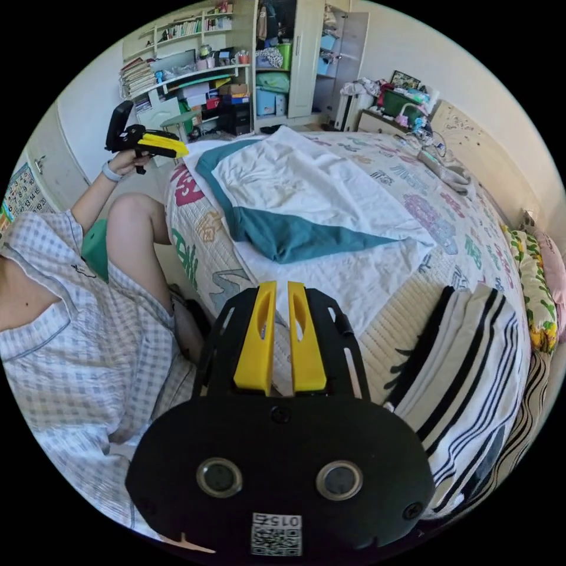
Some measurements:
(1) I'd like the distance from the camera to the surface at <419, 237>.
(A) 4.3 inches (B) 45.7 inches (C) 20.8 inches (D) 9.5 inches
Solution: D
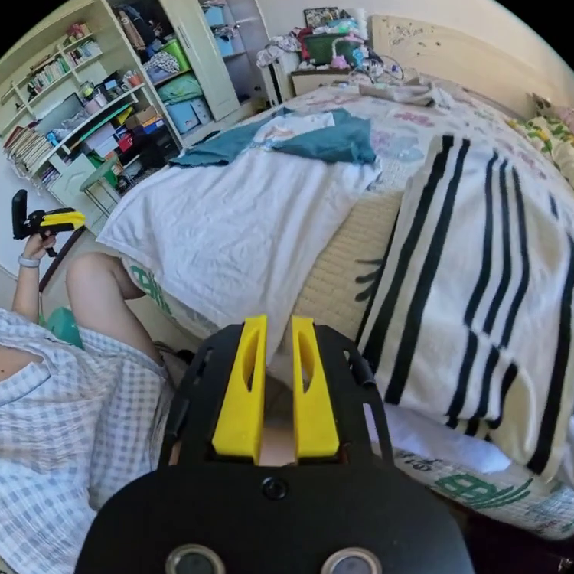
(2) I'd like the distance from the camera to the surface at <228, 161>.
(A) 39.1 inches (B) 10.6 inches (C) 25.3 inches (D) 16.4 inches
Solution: D
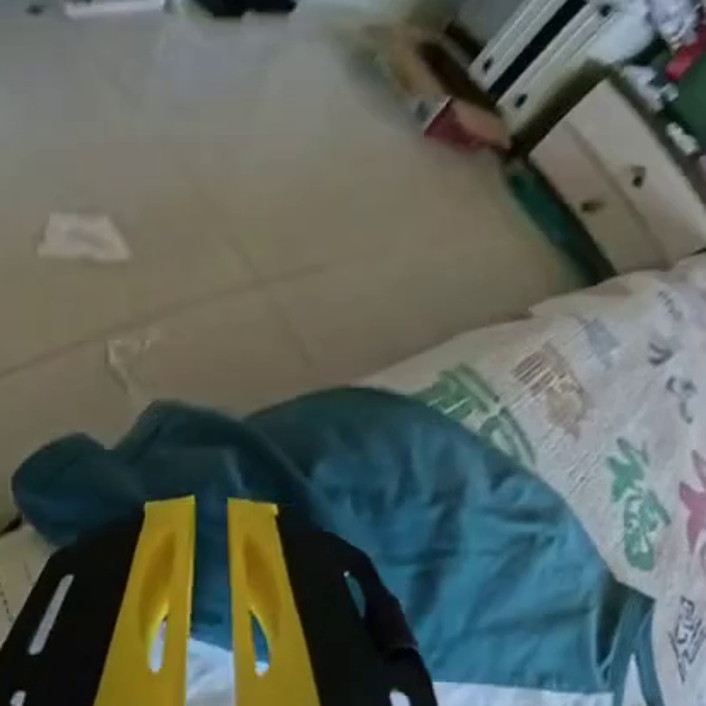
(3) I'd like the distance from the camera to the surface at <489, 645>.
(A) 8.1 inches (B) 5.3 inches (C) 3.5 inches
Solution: A
